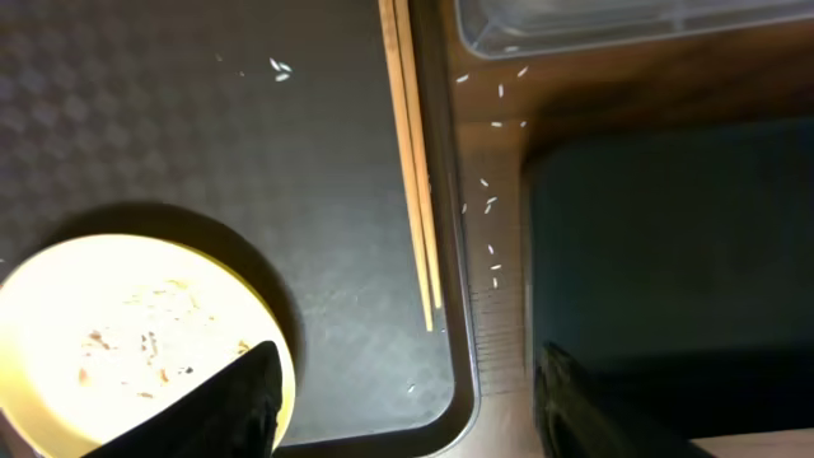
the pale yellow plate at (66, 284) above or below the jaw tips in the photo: above
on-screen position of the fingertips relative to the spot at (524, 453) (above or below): above
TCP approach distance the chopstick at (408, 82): 16.6 cm
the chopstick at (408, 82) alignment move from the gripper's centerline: 0.2 cm right; 5.0 cm up
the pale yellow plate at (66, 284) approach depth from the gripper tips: 13.8 cm
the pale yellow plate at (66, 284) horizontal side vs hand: left
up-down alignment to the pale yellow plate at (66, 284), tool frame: 6.4 cm down
